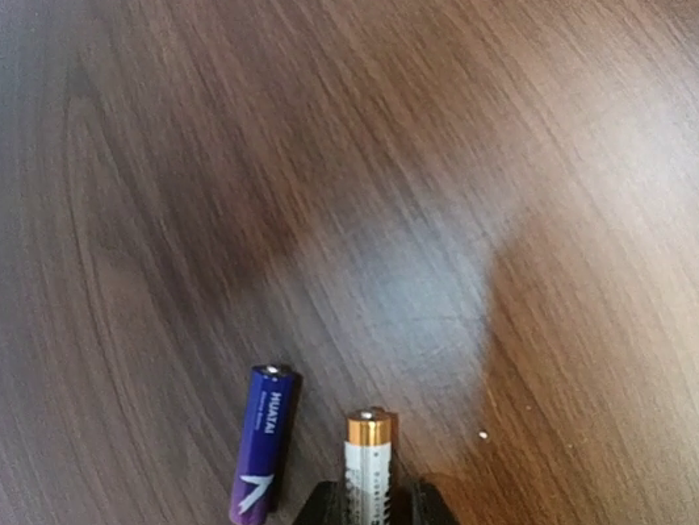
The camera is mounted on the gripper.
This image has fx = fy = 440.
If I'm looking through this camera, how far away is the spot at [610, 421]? 81 mm
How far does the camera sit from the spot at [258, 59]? 120 mm
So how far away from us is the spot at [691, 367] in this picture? 76 mm
